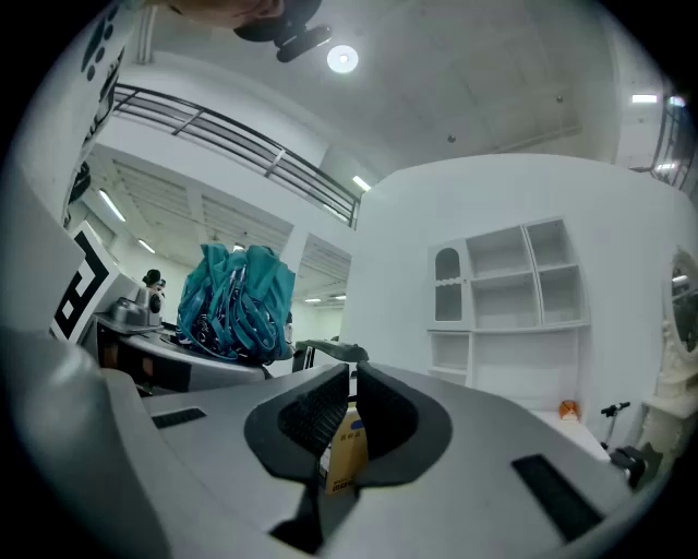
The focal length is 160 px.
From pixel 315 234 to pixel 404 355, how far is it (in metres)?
1.99

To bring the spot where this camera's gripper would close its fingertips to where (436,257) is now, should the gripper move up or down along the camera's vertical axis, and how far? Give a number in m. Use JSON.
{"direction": "up", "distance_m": 0.229}

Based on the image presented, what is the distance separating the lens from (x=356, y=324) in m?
2.15

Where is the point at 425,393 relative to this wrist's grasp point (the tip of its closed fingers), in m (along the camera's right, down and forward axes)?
(0.040, -0.002, -0.045)

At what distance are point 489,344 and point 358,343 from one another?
1430 mm

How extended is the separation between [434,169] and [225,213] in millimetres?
3620

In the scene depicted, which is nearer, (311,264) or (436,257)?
(436,257)

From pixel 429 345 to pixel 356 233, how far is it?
2386mm

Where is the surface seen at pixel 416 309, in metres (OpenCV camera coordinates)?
(0.620, 0.293, 1.522)

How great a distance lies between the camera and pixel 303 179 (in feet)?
8.80

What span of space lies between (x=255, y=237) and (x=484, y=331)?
3894 mm

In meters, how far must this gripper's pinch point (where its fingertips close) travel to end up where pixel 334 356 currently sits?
1.35

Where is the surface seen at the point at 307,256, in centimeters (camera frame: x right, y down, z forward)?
(-95.9, -49.6, 341.7)

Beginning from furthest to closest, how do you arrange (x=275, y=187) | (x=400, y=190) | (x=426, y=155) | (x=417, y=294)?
(x=426, y=155) > (x=400, y=190) > (x=275, y=187) > (x=417, y=294)

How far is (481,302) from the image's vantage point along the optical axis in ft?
3.47

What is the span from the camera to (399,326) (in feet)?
5.26

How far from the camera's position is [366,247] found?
2.57m

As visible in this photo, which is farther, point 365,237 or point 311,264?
point 311,264

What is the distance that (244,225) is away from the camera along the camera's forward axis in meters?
2.83

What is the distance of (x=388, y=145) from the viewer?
3515 mm

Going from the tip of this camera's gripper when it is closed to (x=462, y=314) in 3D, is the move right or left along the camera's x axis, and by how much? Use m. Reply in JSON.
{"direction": "right", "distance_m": 0.716}

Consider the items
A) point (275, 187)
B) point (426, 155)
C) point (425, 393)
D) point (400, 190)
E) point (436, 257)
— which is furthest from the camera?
point (426, 155)

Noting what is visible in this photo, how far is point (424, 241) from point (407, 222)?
47.1 cm

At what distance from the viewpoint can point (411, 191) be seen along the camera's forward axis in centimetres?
215.5

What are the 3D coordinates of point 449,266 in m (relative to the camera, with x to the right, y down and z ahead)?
(0.719, -0.091, 1.105)

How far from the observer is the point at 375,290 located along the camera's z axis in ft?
6.79
